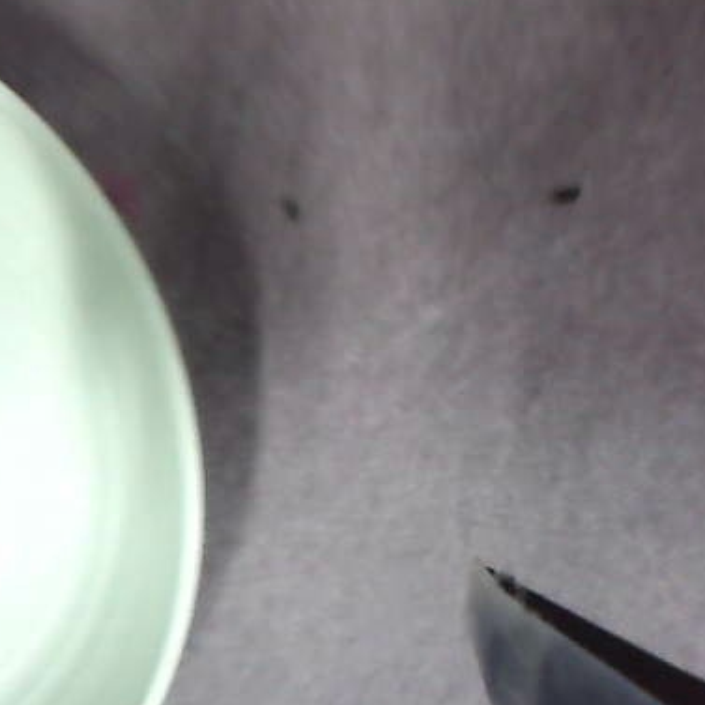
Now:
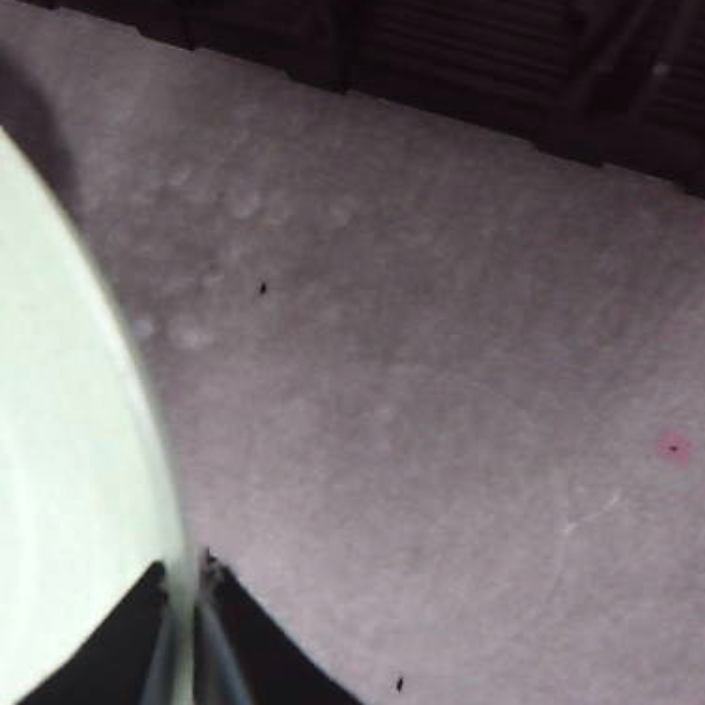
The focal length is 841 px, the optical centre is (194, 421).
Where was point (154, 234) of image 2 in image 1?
out of view
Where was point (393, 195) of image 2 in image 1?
out of view
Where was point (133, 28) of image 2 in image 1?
out of view
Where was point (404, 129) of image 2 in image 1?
out of view
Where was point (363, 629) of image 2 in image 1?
out of view
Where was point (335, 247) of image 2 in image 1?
out of view
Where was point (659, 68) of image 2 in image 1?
out of view
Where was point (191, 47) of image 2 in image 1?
out of view
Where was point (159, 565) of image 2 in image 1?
on the gripper
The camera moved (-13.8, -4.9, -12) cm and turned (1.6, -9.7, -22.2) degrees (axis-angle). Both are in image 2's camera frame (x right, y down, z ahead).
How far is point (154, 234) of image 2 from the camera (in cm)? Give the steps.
Same point in image 1: out of view, so can't triangulate
Depth by eye: about 35.8 cm
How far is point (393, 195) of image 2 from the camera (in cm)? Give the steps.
Same point in image 1: out of view, so can't triangulate
Depth by eye: about 32.4 cm
